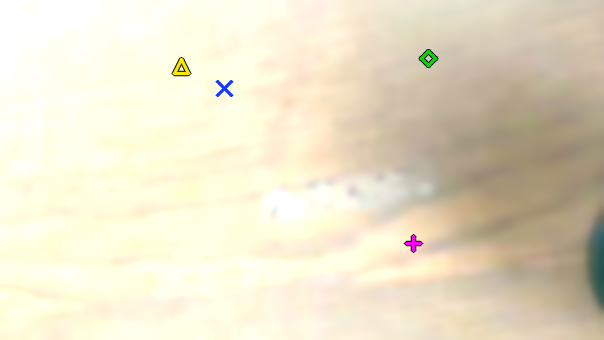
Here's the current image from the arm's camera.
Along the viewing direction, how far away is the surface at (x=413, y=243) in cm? 32.8
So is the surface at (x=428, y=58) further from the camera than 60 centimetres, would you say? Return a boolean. False
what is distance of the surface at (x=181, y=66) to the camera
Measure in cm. 39.7
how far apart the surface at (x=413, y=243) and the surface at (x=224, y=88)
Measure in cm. 13.7
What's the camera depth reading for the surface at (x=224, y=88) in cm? 38.5
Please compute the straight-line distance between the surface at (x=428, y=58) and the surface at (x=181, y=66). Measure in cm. 13.7
